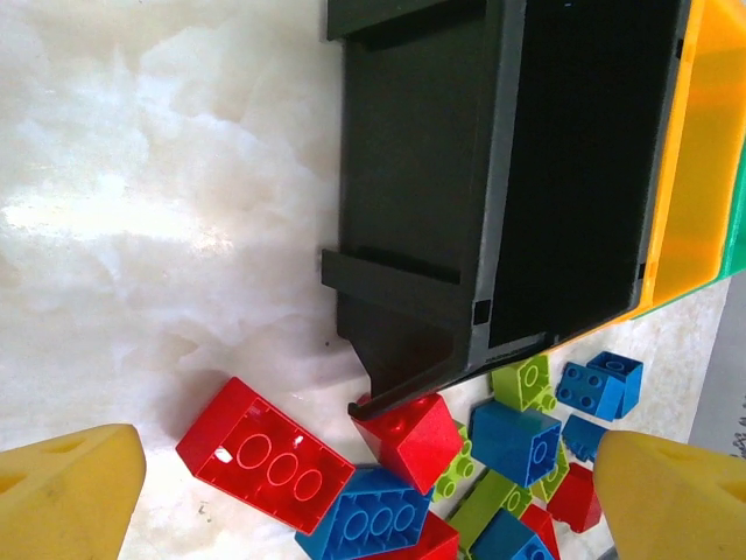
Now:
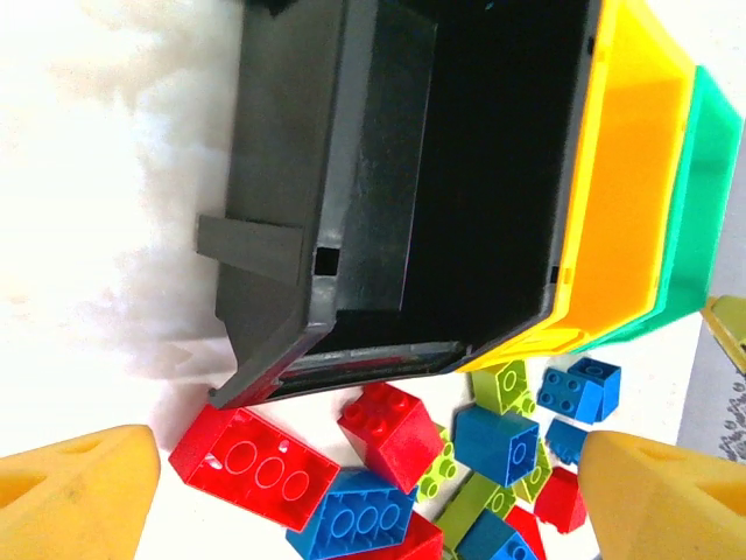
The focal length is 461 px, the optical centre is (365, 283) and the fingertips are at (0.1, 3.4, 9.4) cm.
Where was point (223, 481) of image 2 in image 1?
[233, 476]
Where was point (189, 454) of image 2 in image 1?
[199, 445]
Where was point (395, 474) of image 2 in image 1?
[412, 473]
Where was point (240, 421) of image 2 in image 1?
[255, 412]
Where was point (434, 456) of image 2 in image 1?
[452, 455]
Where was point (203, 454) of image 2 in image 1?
[214, 446]
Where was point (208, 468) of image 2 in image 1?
[218, 461]
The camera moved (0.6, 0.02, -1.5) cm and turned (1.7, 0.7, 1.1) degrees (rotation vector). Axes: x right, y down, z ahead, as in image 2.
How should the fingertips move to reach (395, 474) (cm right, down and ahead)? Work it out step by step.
Same point in image 1: (412, 473)
Lens distortion: small
With the camera's turn undone = (412, 473) rotated by (-1.7, -0.7, -1.1) degrees = (411, 488)
Shift in x = 411 − 395 = 16 px
Pixels from centre = 411 − 365 = 46 px
Depth = (focal length × move right − pixels from centre × move ahead) / shift = (461 × 0.6 − 46 × (-1.5)) / 16 = (276.6 − (-69)) / 16 = 345.6 / 16 = 21.6 cm
Right of the camera = (x − centre x) × depth / focal length = (395 − 365) × 21.6 / 461 = 1.4 cm
Down from the camera = (y − centre y) × depth / focal length = (474 − 283) × 21.6 / 461 = 8.9 cm
Offset = (right, down, depth) − fingertips = (1.4, 8.9, 21.6) − (0.1, 3.4, 9.4) = (1.3, 5.5, 12.2) cm
Is that point where the fingertips would close? no
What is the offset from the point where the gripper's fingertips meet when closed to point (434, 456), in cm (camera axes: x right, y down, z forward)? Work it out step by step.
Same point in image 1: (452, 455)
Lens distortion: small
With the camera's turn undone = (452, 455) rotated by (-1.7, -0.7, -1.1) degrees = (451, 469)
Shift in x = 451 − 434 = 17 px
Pixels from centre = 451 − 365 = 86 px
Depth = (focal length × move right − pixels from centre × move ahead) / shift = (461 × 0.6 − 86 × (-1.5)) / 17 = (276.6 − (-129)) / 17 = 405.6 / 17 = 23.9 cm
Right of the camera = (x − centre x) × depth / focal length = (434 − 365) × 23.9 / 461 = 3.6 cm
Down from the camera = (y − centre y) × depth / focal length = (456 − 283) × 23.9 / 461 = 9.0 cm
Offset = (right, down, depth) − fingertips = (3.6, 9.0, 23.9) − (0.1, 3.4, 9.4) = (3.5, 5.6, 14.5) cm
Is that point where the fingertips would close? no
